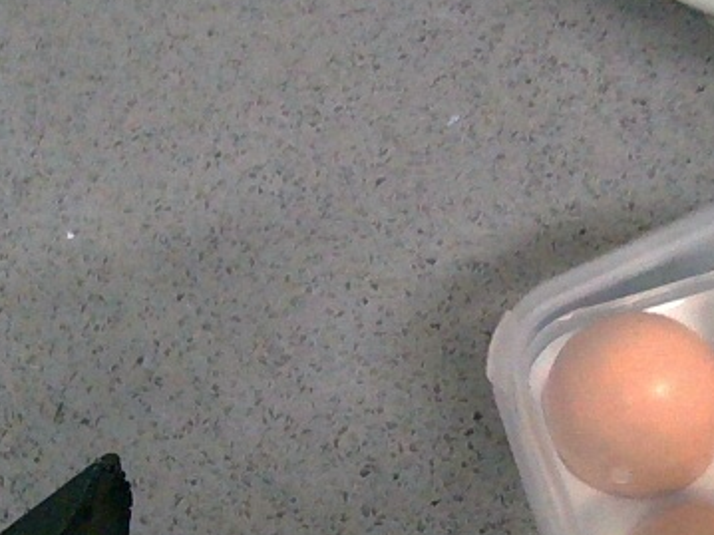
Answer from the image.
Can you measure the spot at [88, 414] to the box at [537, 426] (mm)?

around 147mm

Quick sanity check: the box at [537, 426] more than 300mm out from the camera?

no

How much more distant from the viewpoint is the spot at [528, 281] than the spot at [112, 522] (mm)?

around 159mm

